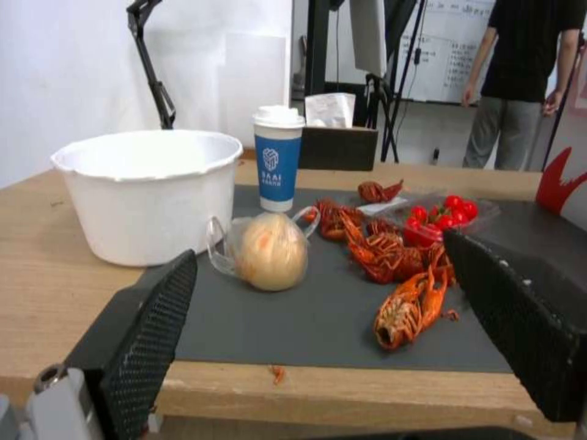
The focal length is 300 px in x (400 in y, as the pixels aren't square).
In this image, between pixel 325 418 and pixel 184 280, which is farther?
pixel 325 418

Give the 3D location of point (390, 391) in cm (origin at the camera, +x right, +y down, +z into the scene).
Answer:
(7.4, 9.7, 22.8)

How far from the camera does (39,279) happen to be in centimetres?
32.7

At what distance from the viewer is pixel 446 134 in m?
2.830

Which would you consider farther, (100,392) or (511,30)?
(511,30)

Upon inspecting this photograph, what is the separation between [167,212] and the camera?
328 mm

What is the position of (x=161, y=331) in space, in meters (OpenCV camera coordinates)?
(-0.041, 0.026, 0.094)

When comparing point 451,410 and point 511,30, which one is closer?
point 451,410

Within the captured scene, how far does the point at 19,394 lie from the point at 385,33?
1402mm

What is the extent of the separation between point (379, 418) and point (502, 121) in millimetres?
2206

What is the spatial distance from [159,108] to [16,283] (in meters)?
0.420

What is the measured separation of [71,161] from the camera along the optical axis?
1.221ft

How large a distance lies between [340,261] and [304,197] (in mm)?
202

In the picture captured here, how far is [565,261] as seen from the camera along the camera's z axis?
41.4 cm

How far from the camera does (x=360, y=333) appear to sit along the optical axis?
277 mm

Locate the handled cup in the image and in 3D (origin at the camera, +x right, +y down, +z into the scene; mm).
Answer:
(269,250), at (-25, 22, 313)

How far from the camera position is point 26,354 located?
9.65 inches

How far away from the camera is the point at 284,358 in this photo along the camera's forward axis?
250 mm
